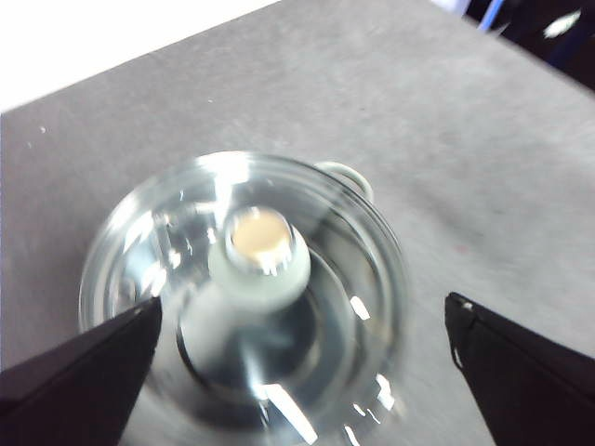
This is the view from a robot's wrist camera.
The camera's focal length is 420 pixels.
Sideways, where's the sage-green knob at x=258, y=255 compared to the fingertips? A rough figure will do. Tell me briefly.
For the sage-green knob at x=258, y=255: 1 inch to the left.
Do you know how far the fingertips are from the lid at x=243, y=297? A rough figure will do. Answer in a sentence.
I estimate 6 inches.
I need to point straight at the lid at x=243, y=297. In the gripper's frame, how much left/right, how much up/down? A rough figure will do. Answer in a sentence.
To center the lid at x=243, y=297 on the tool axis, the gripper moves 2 inches left and 3 inches down.
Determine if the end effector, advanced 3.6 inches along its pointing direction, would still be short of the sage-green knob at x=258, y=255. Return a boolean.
True
